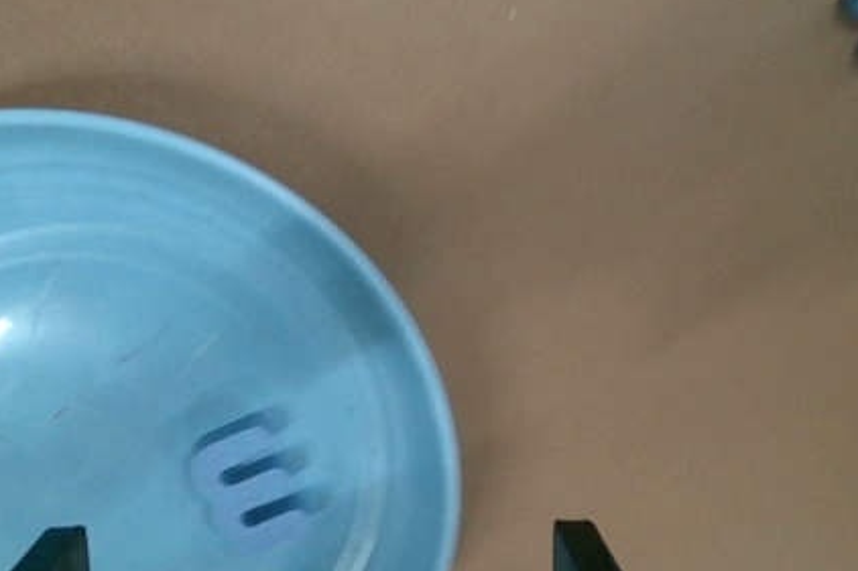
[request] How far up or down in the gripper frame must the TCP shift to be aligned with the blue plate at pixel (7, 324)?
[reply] Up 36 mm
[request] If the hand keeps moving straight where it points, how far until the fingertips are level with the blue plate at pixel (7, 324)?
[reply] 46 mm
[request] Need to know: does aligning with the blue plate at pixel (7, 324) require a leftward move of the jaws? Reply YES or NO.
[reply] YES
